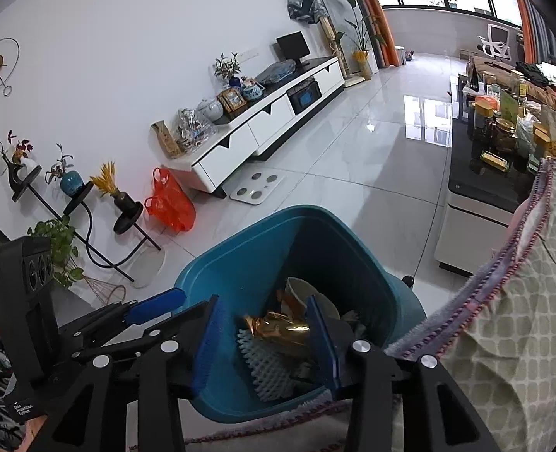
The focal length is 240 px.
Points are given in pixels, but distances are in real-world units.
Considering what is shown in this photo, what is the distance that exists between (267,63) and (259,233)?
215.0 cm

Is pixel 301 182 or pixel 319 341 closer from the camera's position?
pixel 319 341

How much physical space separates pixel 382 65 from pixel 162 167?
2.94m

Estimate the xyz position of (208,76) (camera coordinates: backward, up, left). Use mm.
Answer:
(-1461, 1124, 492)

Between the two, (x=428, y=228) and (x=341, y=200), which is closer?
(x=428, y=228)

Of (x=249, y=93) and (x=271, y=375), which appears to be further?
(x=249, y=93)

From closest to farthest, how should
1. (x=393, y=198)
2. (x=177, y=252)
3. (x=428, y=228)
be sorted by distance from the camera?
(x=428, y=228) < (x=393, y=198) < (x=177, y=252)

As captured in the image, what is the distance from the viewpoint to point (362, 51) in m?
2.13

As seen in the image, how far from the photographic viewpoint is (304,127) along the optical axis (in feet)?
6.09

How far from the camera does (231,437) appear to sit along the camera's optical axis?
0.08 metres

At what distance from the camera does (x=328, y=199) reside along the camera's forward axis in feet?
4.02

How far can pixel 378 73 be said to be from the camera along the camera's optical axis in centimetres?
234.7

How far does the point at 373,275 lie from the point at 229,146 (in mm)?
1412

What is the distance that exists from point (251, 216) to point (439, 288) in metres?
1.00

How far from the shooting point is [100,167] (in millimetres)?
1081

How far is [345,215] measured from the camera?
3.664 ft

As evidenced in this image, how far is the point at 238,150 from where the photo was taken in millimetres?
1494

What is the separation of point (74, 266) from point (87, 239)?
7.39 inches

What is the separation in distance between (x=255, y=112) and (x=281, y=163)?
39.7 centimetres

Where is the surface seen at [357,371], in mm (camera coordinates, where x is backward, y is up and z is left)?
(-66, -48, -28)

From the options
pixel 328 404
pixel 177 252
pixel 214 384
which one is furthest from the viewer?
pixel 177 252

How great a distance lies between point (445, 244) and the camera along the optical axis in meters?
0.65

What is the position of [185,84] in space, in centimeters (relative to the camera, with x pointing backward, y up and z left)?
(-135.7, 100.0, 62.3)
